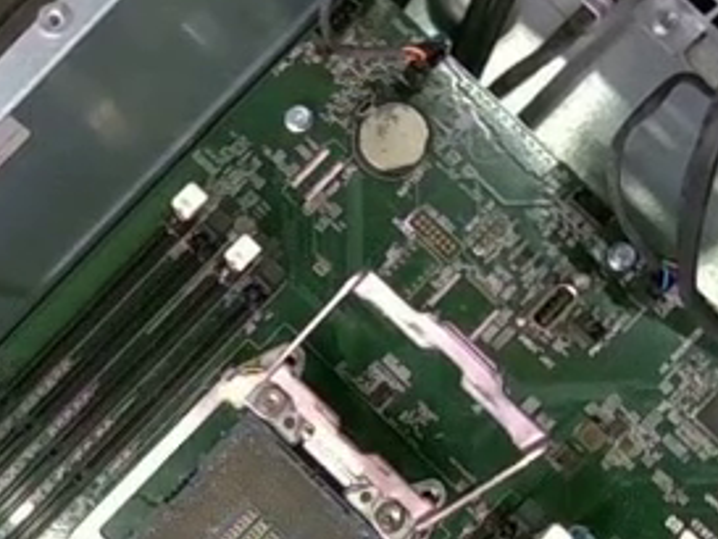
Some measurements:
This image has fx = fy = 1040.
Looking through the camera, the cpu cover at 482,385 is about 26.8 cm away.
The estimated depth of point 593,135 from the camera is 32.3 cm.
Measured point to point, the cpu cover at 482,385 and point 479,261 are 4.9 cm apart.
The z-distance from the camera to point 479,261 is 30.5 cm.
